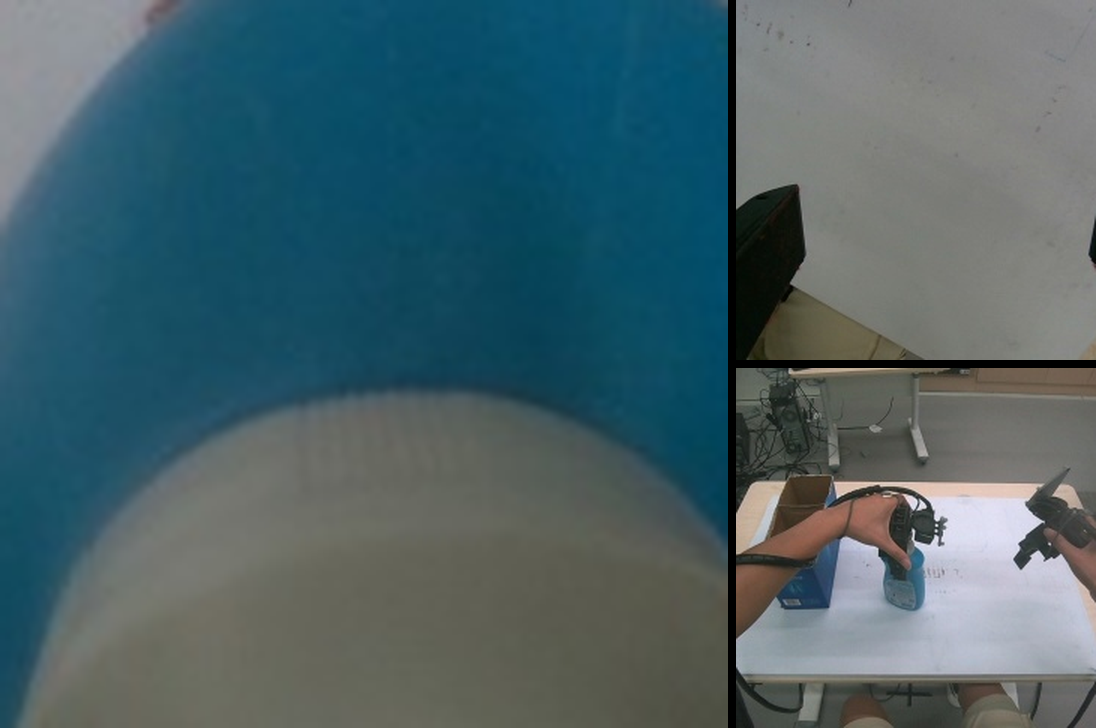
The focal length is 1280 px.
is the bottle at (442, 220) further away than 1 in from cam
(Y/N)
Y
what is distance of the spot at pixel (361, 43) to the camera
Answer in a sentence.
The depth is 2.6 in.
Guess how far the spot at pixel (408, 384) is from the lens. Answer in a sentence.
I'd say 2.2 in.
